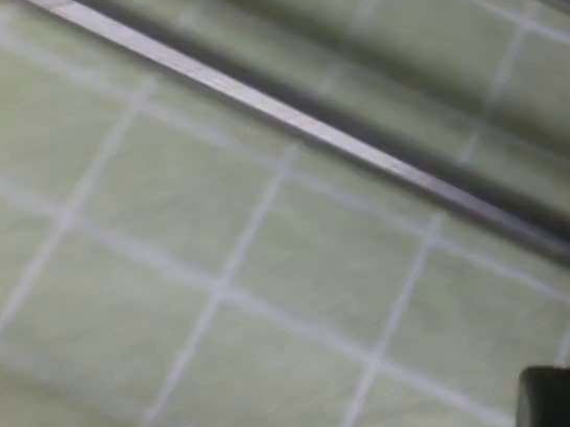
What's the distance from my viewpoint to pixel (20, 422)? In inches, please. That's 10 inches.
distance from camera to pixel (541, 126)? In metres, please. The camera is 0.29 metres from pixel (541, 126).
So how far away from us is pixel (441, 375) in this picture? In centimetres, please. Approximately 26 centimetres.
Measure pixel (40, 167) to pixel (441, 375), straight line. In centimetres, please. Close to 13 centimetres.
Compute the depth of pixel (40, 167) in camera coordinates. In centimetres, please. Looks like 28 centimetres.
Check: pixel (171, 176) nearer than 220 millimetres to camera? No.
